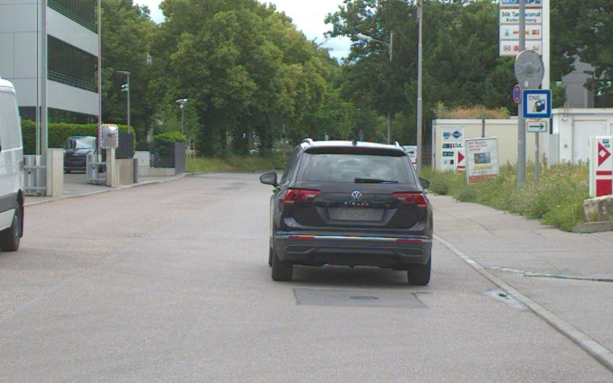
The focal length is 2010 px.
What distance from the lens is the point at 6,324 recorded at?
1652 centimetres

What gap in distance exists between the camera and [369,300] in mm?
20067

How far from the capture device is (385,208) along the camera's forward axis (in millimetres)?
21602

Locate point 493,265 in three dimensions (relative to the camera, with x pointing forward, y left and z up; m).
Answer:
(26.19, -2.44, -0.96)

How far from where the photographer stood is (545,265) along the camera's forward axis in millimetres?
26018

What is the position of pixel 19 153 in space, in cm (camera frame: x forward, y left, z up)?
(2566, 366, 48)

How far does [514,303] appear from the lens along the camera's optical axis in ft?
66.2

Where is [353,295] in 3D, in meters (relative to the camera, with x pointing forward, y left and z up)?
(20.44, -0.48, -1.05)

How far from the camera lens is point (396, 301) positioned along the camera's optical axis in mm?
20188

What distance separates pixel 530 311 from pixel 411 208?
247 cm

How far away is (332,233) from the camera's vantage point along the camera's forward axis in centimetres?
2161

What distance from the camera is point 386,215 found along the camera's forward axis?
71.3 ft

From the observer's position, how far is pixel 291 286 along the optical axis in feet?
70.8

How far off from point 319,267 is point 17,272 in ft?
11.8
